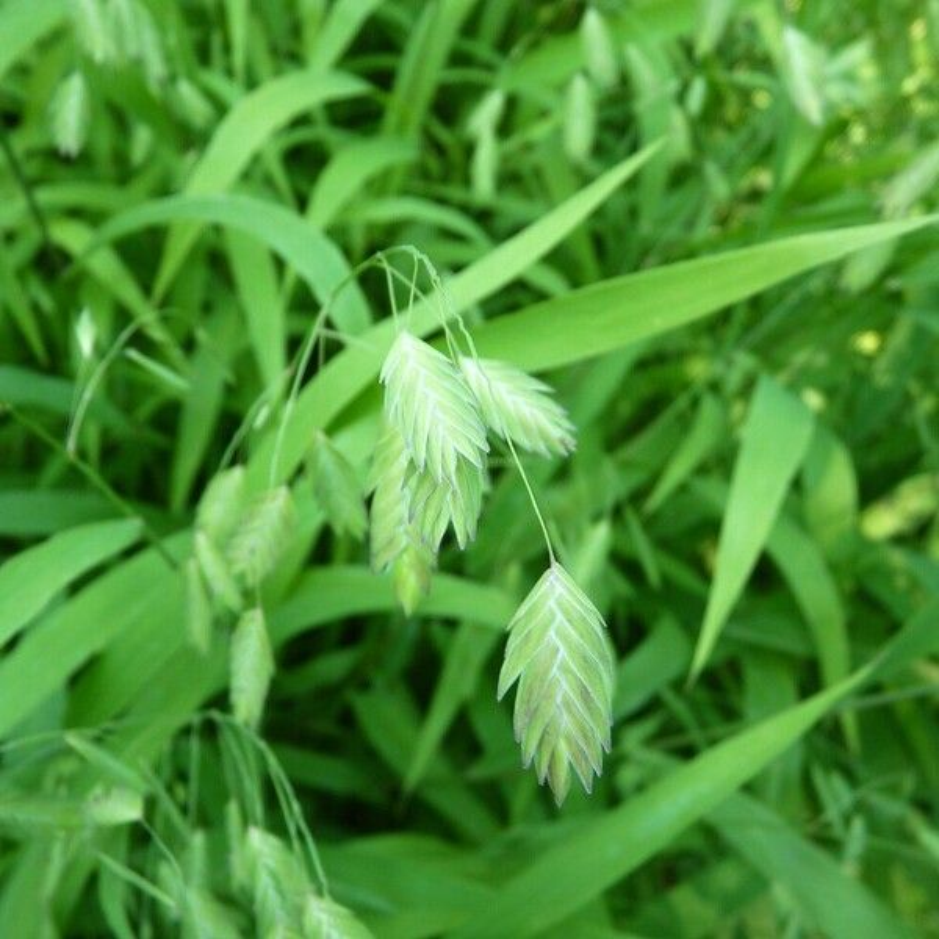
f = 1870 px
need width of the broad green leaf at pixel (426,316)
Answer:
1.5 centimetres.
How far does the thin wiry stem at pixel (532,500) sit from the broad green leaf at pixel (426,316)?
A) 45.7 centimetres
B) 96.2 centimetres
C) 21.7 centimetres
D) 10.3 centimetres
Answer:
D
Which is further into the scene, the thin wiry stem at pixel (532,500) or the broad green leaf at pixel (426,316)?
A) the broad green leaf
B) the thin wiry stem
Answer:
A
